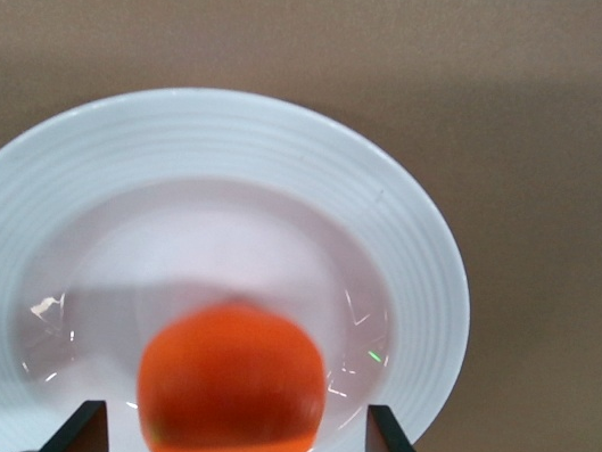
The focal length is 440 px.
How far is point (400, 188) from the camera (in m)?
0.161
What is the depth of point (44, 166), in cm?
14.5
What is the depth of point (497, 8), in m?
0.154
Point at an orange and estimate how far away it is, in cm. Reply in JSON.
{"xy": [232, 388], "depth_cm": 16.7}
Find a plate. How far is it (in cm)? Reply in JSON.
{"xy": [194, 132], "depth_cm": 14.5}
